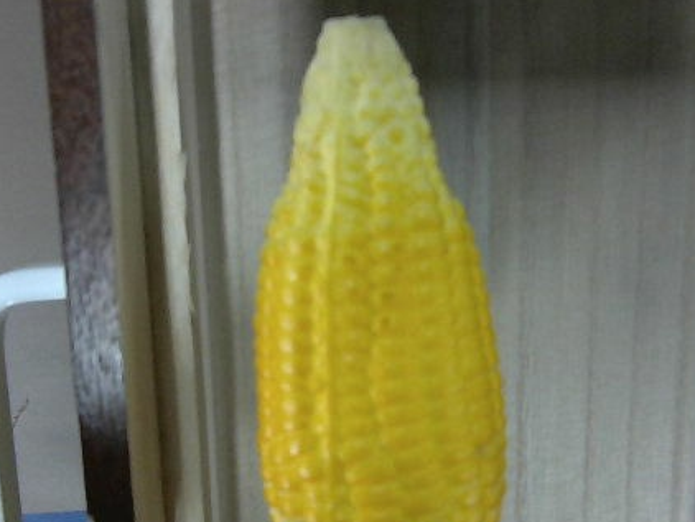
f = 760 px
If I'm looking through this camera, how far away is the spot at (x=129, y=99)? 0.154 metres
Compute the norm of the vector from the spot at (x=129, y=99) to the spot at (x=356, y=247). 0.061 metres
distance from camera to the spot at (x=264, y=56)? 0.199 metres
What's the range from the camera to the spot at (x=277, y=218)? 0.134 metres
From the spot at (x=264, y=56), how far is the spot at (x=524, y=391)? 0.117 metres
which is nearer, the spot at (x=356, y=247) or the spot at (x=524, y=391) The spot at (x=356, y=247)
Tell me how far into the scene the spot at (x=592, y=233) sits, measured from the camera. 0.216 metres
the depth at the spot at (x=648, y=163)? 0.215 metres
